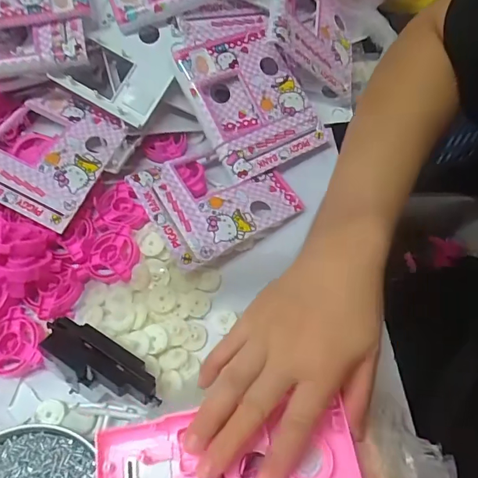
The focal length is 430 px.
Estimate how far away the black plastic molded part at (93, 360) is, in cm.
33.1
